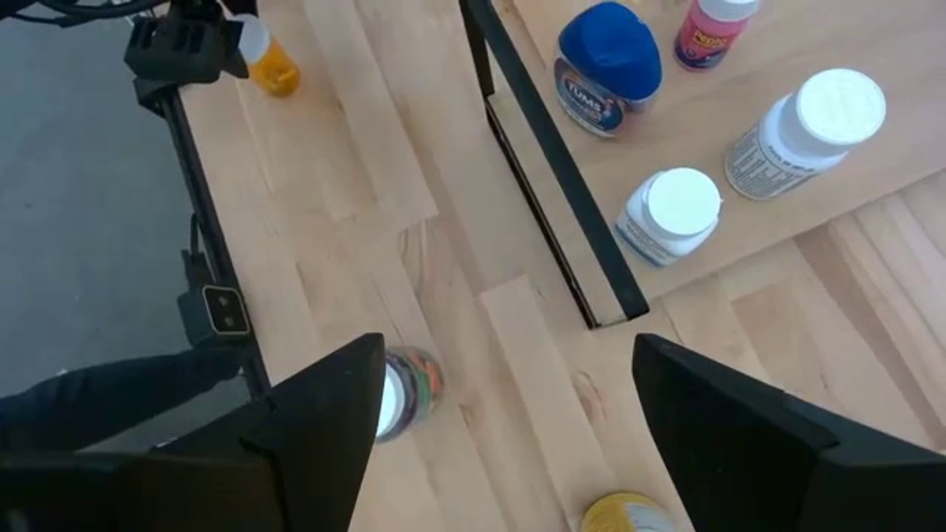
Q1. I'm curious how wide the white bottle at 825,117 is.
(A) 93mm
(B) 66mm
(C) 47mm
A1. C

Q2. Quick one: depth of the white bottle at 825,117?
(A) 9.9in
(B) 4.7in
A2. A

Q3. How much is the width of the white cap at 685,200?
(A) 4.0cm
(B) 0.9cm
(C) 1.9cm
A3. A

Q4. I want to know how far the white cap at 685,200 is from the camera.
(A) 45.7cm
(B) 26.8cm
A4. B

